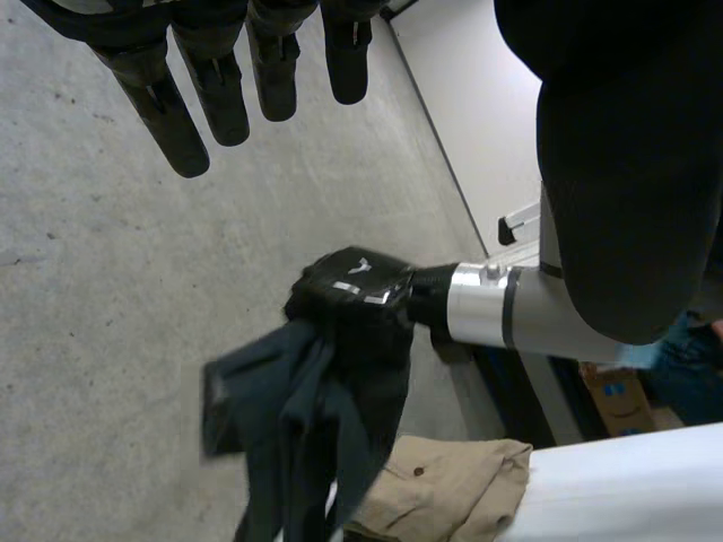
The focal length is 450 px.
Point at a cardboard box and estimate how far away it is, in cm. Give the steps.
Location: (616, 390)
Opposite edges: (597, 406), (641, 387)
Apparent size = √((641 - 597)² + (406 - 387)²) = 48 px
Actual size ≈ 17.0 cm
Depth = focal length · actual size / apparent size = 450 · 17.0 / 48 = 159.4 cm
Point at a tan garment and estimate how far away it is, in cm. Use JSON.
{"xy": [441, 491], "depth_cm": 56.7}
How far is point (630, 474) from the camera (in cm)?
53.4
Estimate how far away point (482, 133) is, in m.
2.44
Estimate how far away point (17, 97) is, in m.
0.69
